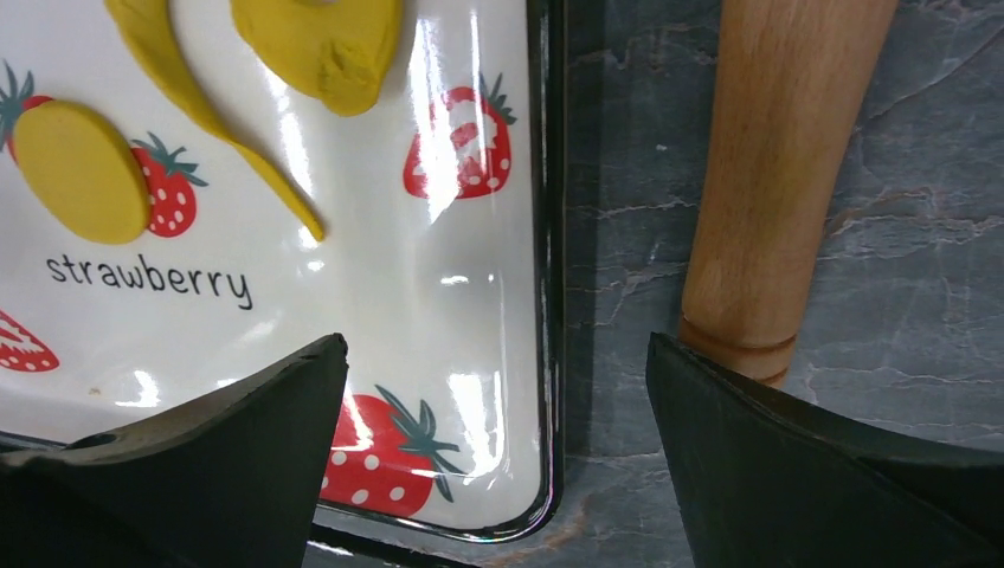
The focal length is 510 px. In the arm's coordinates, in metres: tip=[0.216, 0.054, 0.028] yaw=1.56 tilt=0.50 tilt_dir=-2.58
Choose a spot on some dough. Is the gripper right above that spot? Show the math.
Dough: at (78, 165)
Spot straight below the gripper: (512, 313)
Gap right in the image ≈ -0.162 m
Gap up in the image ≈ 0.039 m
Image right, in the arm's axes = (cos(yaw), sin(yaw)) = (cos(1.56), sin(1.56)) = (0.011, 1.000)
Image up, in the arm's axes = (-sin(yaw), cos(yaw)) = (-1.000, 0.011)
Move = gap right · image right + gap up · image up = -0.162 · (0.011, 1.000) + 0.039 · (-1.000, 0.011) = (-0.041, -0.162) m
New position = tip + move = (0.216, 0.054) + (-0.041, -0.162) = (0.175, -0.108) m
Length of the move = √((-0.041)² + (-0.162)²) = 0.167 m
Lined up (within 0.02 m)? 0.167 ≥ 0.02, so no
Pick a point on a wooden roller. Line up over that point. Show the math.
Wooden roller: at (799, 46)
Spot straight below the gripper: (512, 313)
Gap right in the image ≈ 0.060 m
Gap up in the image ≈ 0.080 m
Image right, in the arm's axes = (cos(yaw), sin(yaw)) = (cos(1.56), sin(1.56)) = (0.011, 1.000)
Image up, in the arm's axes = (-sin(yaw), cos(yaw)) = (-1.000, 0.011)
Move = gap right · image right + gap up · image up = 0.060 · (0.011, 1.000) + 0.080 · (-1.000, 0.011) = (-0.079, 0.061) m
New position = tip + move = (0.216, 0.054) + (-0.079, 0.061) = (0.137, 0.115) m
Length of the move = √((-0.079)² + 0.061²) = 0.100 m
Lined up before the move (within 0.02 m)? 0.100 ≥ 0.02, so no
